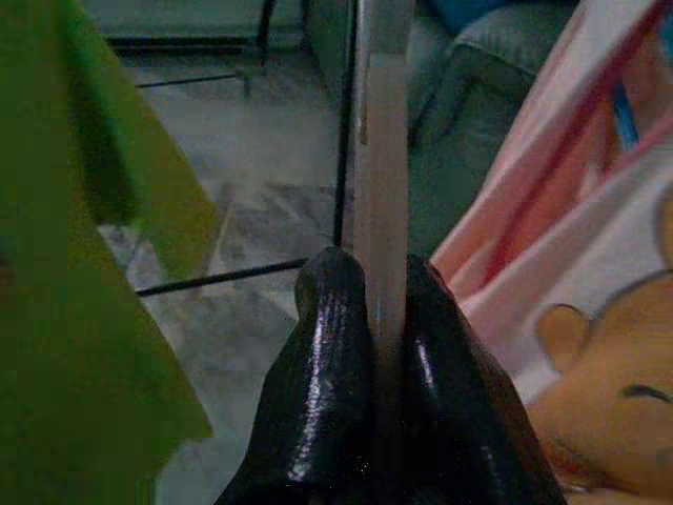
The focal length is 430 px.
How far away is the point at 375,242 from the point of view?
70mm

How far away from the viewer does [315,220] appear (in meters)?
1.009

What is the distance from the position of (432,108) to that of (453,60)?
0.097m

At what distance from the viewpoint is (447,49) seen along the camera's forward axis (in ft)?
2.059

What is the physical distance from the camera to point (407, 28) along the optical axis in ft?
0.243

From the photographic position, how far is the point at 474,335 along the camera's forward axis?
0.069 meters

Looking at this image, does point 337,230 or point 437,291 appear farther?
point 337,230

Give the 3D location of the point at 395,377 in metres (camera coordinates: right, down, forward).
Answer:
(0.009, 0.020, 0.066)

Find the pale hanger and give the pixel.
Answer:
[381, 158]

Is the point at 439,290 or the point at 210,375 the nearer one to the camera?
the point at 439,290

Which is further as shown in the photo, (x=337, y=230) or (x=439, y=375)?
(x=337, y=230)

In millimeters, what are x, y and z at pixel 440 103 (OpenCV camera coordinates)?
(168, -233, 686)

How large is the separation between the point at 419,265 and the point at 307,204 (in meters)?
0.960

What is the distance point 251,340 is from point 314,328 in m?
0.799

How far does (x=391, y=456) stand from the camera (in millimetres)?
64

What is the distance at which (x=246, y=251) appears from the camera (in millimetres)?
927

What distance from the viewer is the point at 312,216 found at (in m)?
1.013
